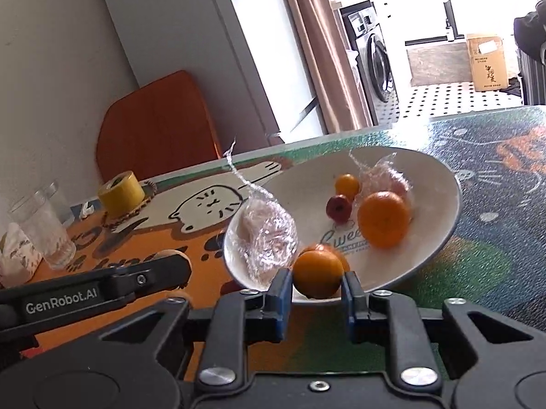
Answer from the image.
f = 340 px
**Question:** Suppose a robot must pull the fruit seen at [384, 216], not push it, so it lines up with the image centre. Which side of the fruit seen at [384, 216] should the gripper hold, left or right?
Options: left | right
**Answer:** left

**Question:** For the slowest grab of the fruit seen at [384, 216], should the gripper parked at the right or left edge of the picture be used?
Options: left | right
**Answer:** left

